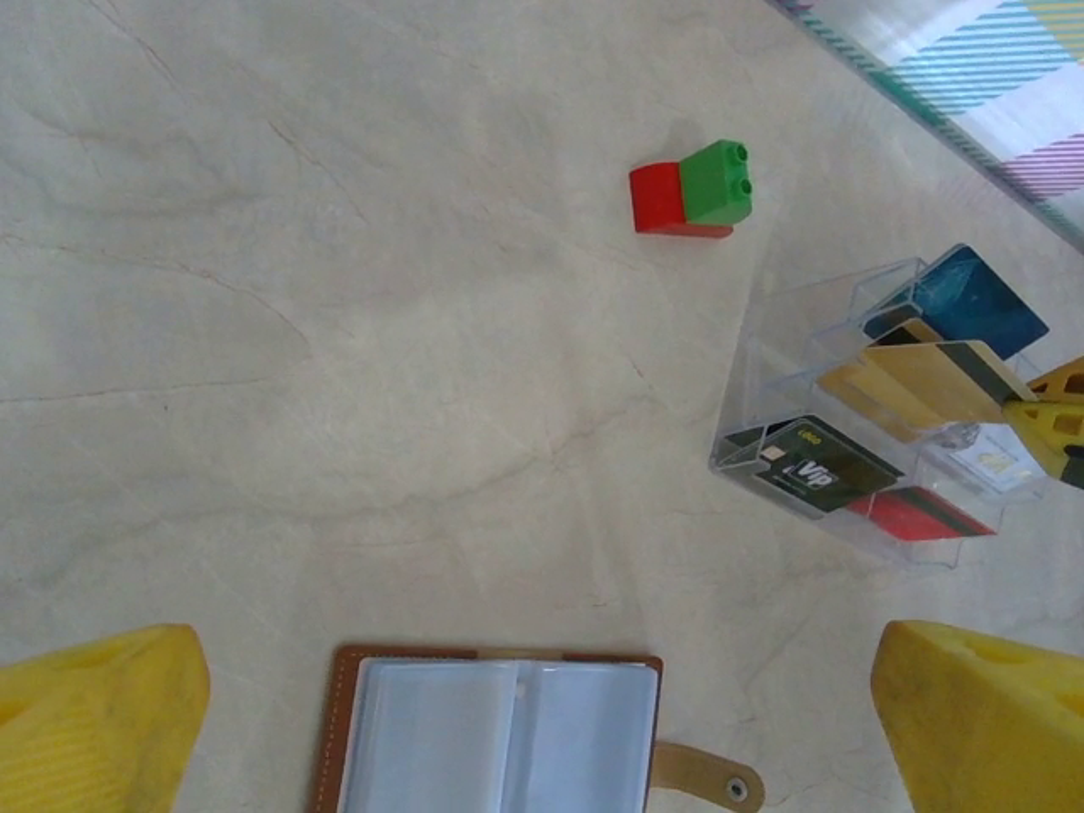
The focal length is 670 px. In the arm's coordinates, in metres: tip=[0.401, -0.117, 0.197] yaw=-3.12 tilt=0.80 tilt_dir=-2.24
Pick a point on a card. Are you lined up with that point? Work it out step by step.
Card: pixel (961, 297)
Spot straight below the gripper: (268, 563)
Offset right in the picture ≈ 0.278 m
Offset up in the picture ≈ 0.113 m
Picture right, in the arm's axes = (cos(yaw), sin(yaw)) = (cos(-3.12), sin(-3.12)) = (-1.000, -0.022)
Picture up, in the arm's axes = (-sin(yaw), cos(yaw)) = (0.022, -1.000)
Move = offset right × picture right + offset up × picture up = 0.278 × (-1.000, -0.022) + 0.113 × (0.022, -1.000) = (-0.276, -0.119) m
Target = tip + move = (0.401, -0.117) + (-0.276, -0.119) = (0.125, -0.236) m
Length of the move = √((-0.276)² + (-0.119)²) = 0.301 m
Lined up (within 0.02 m)? 0.301 ≥ 0.02, so no
